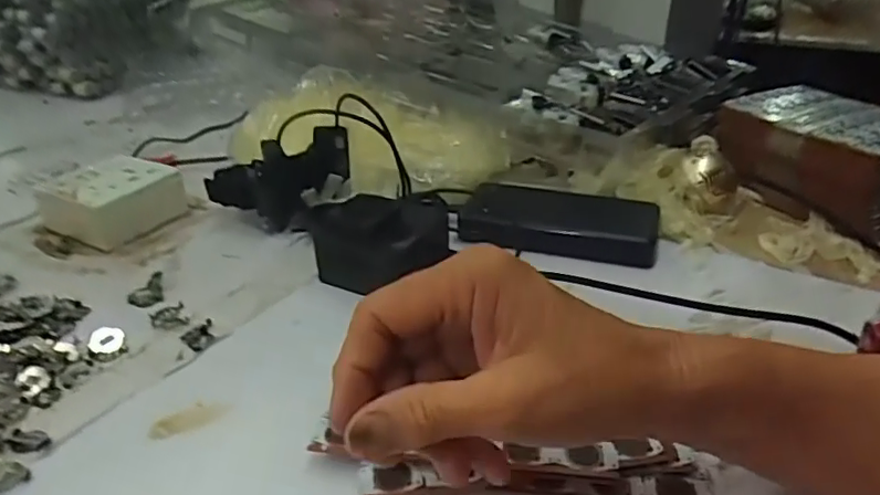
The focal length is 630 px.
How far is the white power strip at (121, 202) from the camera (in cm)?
55.0
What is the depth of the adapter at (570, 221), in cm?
51.3
